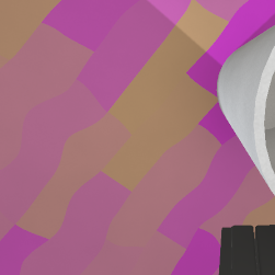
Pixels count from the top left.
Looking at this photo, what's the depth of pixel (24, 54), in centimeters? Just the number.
19

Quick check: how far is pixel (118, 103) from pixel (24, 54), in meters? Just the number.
0.05

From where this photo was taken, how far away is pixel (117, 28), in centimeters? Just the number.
18

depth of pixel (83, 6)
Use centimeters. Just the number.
18

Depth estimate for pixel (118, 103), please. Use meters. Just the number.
0.19

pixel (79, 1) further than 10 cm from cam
yes

